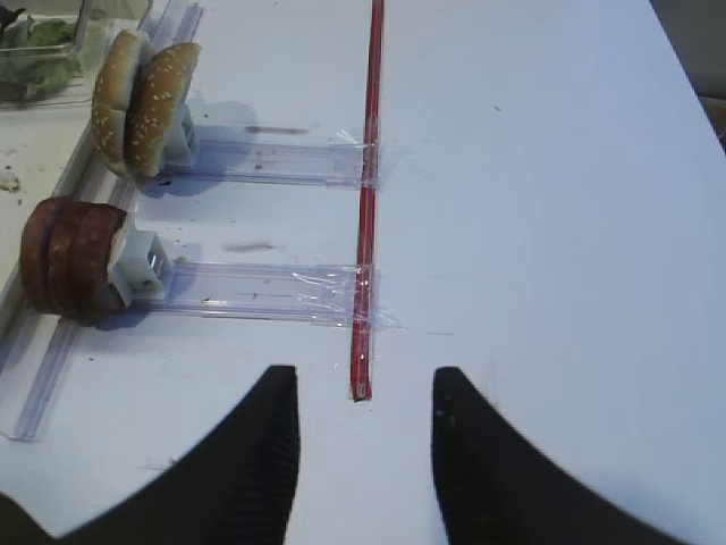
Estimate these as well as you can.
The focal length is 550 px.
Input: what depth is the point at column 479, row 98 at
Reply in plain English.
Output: The depth of the point at column 479, row 98 is 17.8 in.
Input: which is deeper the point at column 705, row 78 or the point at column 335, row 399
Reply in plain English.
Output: Looking at the point at column 705, row 78 and the point at column 335, row 399, the one further back is the point at column 705, row 78.
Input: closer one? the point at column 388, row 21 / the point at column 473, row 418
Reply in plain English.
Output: The point at column 388, row 21 and the point at column 473, row 418 differ in depth, and the closer of them is the point at column 473, row 418.
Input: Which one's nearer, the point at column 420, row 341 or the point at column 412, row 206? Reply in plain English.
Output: Comparing how far the point at column 420, row 341 and the point at column 412, row 206 are from the camera, the nearer is the point at column 420, row 341.
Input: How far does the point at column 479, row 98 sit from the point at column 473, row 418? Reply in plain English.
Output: The straight-line distance between the point at column 473, row 418 and the point at column 479, row 98 is 15.7 in.
